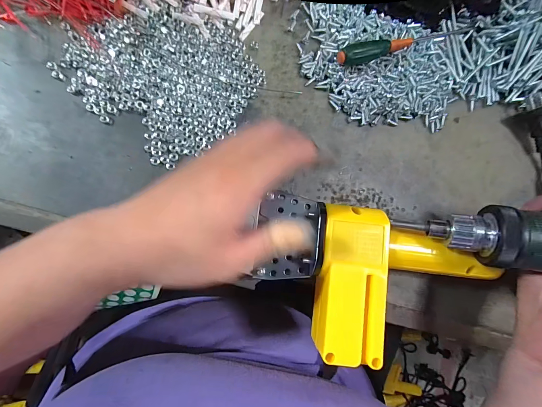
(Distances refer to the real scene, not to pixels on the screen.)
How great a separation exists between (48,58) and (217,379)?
11.00 inches

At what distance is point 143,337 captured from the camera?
280mm

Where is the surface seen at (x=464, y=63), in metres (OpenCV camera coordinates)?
(0.202, -0.146, 0.289)

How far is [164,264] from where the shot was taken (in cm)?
15.6

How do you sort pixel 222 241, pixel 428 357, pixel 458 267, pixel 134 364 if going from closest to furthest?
pixel 222 241 → pixel 134 364 → pixel 458 267 → pixel 428 357

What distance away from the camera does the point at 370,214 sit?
0.690ft

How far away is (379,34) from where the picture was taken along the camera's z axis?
0.887ft

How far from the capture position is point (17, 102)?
224 millimetres

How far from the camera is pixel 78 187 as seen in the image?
0.225 metres

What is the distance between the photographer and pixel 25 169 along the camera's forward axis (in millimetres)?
222

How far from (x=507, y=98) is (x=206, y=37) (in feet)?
1.035

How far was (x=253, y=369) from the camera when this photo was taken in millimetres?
195

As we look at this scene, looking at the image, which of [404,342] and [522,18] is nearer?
[522,18]

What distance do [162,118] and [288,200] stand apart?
0.422ft

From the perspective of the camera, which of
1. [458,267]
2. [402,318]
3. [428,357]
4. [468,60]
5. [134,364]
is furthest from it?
[428,357]

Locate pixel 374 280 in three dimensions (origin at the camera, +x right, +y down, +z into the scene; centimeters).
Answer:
(7.5, 5.5, 19.9)

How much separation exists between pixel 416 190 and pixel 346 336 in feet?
0.524

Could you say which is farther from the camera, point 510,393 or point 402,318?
point 402,318

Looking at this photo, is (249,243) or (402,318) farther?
(402,318)

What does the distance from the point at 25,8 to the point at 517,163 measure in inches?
19.05

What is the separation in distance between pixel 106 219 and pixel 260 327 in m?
0.181

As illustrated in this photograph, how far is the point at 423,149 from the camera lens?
0.916 ft

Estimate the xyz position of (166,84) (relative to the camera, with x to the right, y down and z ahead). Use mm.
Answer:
(-90, -102, 237)
